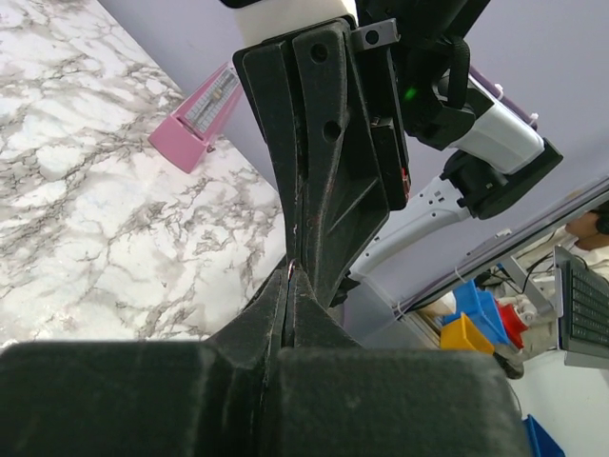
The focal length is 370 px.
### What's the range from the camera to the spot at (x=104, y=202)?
517mm

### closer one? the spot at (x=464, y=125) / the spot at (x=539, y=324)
the spot at (x=464, y=125)

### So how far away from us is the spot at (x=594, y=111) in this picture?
666mm

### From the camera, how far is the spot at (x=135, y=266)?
495mm

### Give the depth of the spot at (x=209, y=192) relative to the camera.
694mm

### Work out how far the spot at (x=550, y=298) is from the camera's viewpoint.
789mm

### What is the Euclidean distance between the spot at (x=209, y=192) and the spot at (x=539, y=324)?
1324mm

